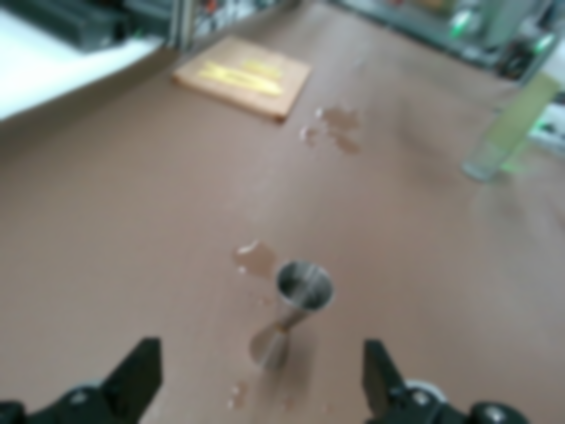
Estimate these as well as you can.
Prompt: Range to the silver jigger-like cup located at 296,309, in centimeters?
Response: approx. 27.7 cm

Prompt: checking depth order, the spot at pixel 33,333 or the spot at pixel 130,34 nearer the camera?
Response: the spot at pixel 33,333

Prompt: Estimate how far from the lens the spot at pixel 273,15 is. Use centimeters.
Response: approx. 125.6 cm

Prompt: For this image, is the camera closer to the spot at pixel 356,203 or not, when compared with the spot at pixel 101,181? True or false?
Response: false

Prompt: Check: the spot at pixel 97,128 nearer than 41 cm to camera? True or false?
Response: false

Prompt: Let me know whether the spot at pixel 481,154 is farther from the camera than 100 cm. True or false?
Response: false

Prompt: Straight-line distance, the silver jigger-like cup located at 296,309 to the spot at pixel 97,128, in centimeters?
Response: approx. 42.7 cm

